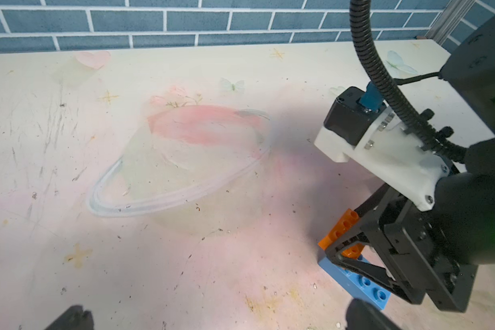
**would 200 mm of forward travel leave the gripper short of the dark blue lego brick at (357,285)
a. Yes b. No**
b.

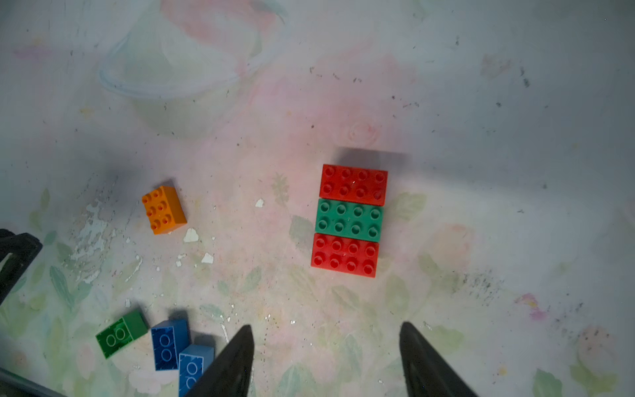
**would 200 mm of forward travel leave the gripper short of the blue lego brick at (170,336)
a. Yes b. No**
b.

